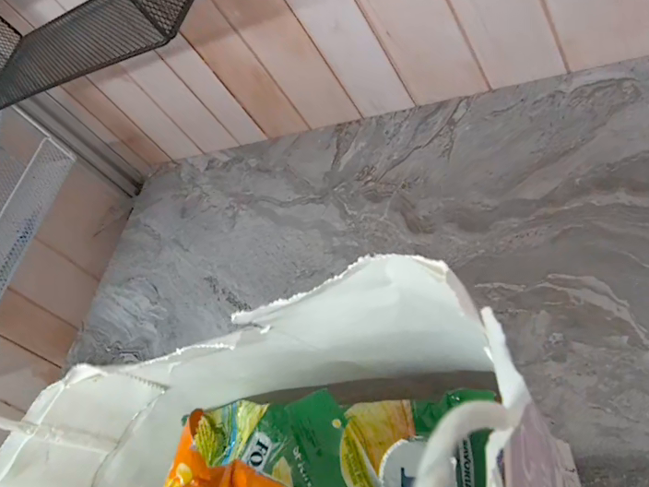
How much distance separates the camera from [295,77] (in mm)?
650

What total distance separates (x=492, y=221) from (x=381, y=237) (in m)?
0.10

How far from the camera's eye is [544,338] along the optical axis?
0.44 m

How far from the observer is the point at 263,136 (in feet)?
2.47

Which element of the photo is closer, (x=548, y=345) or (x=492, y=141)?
(x=548, y=345)

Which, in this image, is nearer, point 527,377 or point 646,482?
point 646,482

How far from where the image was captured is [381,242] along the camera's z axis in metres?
0.57

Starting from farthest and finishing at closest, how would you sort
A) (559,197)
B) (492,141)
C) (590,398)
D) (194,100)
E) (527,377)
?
(194,100), (492,141), (559,197), (527,377), (590,398)

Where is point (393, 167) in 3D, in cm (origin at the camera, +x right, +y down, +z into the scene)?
(6.4, -7.0, 60.6)

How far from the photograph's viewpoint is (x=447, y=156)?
57.3 centimetres

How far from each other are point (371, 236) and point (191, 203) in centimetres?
30.3

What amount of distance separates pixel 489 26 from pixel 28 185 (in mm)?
520

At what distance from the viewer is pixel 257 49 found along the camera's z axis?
0.63 meters

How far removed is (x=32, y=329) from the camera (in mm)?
813

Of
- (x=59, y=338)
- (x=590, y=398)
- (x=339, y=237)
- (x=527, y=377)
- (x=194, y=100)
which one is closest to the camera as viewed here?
(x=590, y=398)

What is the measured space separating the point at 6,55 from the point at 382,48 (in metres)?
0.41

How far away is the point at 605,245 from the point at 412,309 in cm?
28.8

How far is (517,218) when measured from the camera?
1.638 ft

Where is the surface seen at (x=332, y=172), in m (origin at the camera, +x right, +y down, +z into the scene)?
(0.005, -0.070, 0.654)

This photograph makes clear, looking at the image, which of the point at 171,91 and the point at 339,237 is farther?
the point at 171,91

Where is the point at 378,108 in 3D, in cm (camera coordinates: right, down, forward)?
(5.3, -13.4, 65.1)

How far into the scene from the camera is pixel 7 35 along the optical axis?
65.3 centimetres

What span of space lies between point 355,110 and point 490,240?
23.3 centimetres
